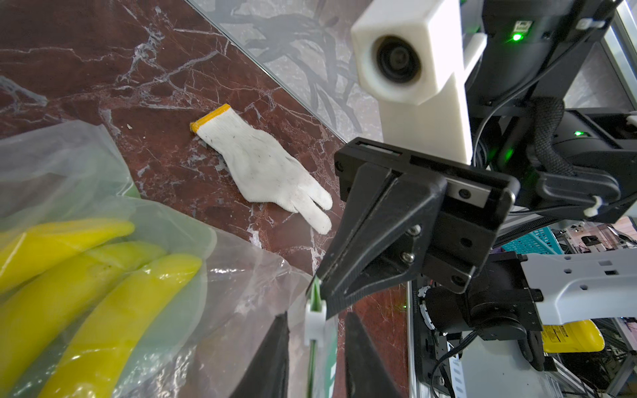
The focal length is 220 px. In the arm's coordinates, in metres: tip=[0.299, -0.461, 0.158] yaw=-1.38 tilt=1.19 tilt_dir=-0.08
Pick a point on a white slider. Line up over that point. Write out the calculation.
White slider: pixel (315, 320)
Spot straight below the gripper: (222, 349)
Gap right in the image ≈ -0.002 m
Gap up in the image ≈ 0.001 m
Image right, in the arm's axes = (cos(yaw), sin(yaw)) = (cos(-1.38), sin(-1.38)) = (0.190, -0.982)
Image up, in the arm's axes = (-sin(yaw), cos(yaw)) = (0.982, 0.190)
Move = gap right * image right + gap up * image up = -0.002 * (0.190, -0.982) + 0.001 * (0.982, 0.190) = (0.001, 0.002) m
New position = tip + move = (0.299, -0.461) + (0.001, 0.002) = (0.300, -0.459) m
Distance to move = sqrt(0.001^2 + 0.002^2) = 0.002 m
Lined up before the move (within 0.02 m)? 0.002 < 0.02, so yes
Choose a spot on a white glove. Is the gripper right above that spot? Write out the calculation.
White glove: pixel (269, 172)
Spot straight below the gripper: (222, 349)
Gap right in the image ≈ 0.009 m
Gap up in the image ≈ 0.183 m
Image right, in the arm's axes = (cos(yaw), sin(yaw)) = (cos(-1.38), sin(-1.38)) = (0.190, -0.982)
Image up, in the arm's axes = (-sin(yaw), cos(yaw)) = (0.982, 0.190)
Move = gap right * image right + gap up * image up = 0.009 * (0.190, -0.982) + 0.183 * (0.982, 0.190) = (0.181, 0.026) m
New position = tip + move = (0.299, -0.461) + (0.181, 0.026) = (0.480, -0.435) m
Distance to move = sqrt(0.181^2 + 0.026^2) = 0.183 m
Lined up (within 0.02 m)? 0.183 >= 0.02, so no
